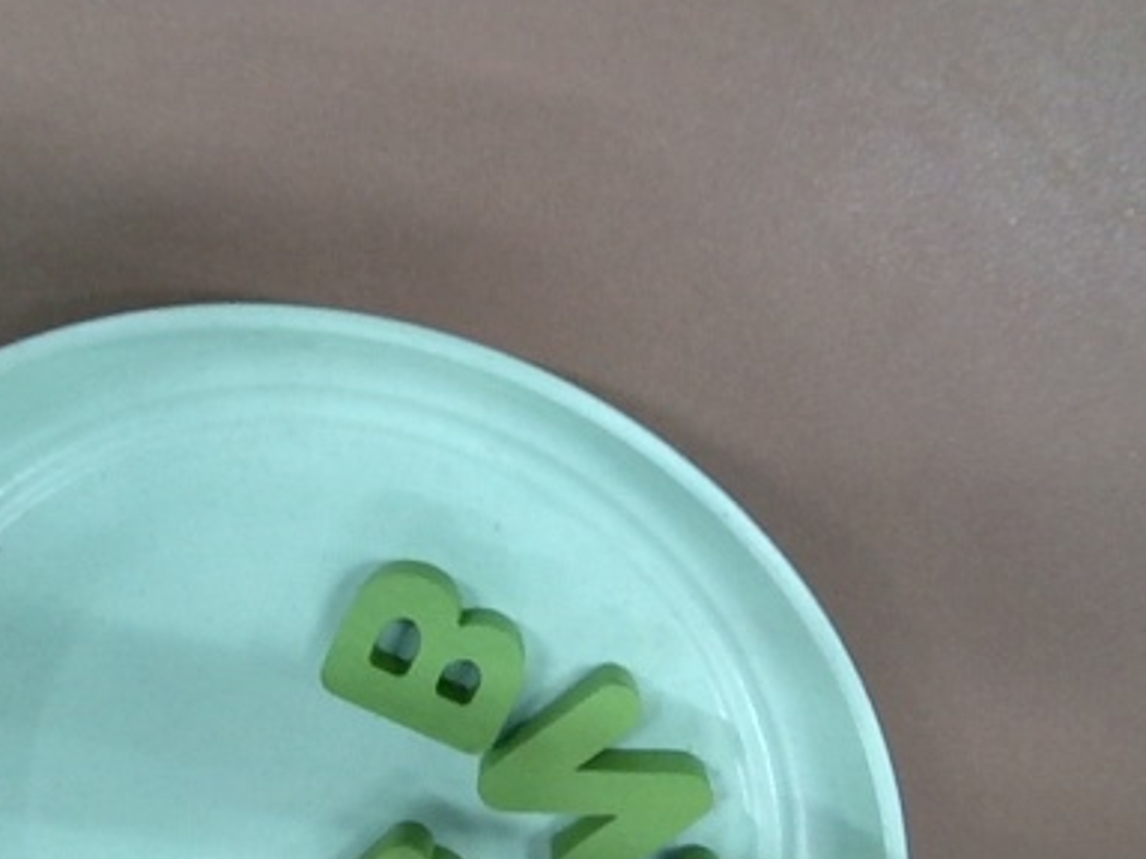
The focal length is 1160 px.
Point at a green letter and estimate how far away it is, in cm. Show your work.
Location: (434, 666)
Edges: (347, 615), (517, 690)
Span in pixels = √((517 - 347)² + (690 - 615)²) = 186 px
Real span ≈ 3.0 cm
Depth = focal length · real span / span in pixels = 1160 · 3.0 / 186 = 18.7 cm
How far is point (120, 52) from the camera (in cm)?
18.4
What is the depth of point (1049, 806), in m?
0.210
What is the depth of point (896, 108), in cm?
18.3
